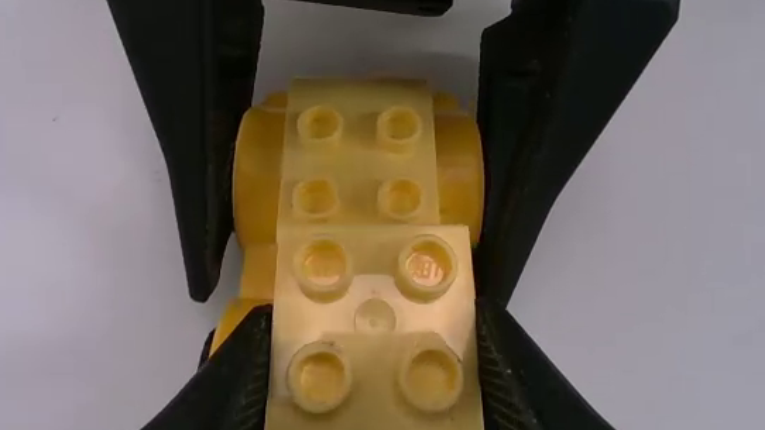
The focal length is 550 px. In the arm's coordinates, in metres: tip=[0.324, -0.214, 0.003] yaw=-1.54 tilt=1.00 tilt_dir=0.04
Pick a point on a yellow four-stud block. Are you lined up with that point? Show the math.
Yellow four-stud block: pixel (374, 357)
Where the gripper would land if lowered straight down: (381, 334)
Offset right in the image ≈ 0.000 m
Offset up in the image ≈ -0.006 m
Image right, in the arm's axes = (cos(yaw), sin(yaw)) = (cos(-1.54), sin(-1.54)) = (0.031, -1.000)
Image up, in the arm's axes = (-sin(yaw), cos(yaw)) = (1.000, 0.031)
Move = offset right × image right + offset up × image up = 0.000 × (0.031, -1.000) + (-0.006) × (1.000, 0.031) = (-0.006, 0.000) m
New position = tip + move = (0.324, -0.214) + (-0.006, 0.000) = (0.318, -0.214) m
Distance to move = √((-0.006)² + 0.000²) = 0.006 m
Lined up (within 0.02 m)? 0.006 < 0.02, so yes
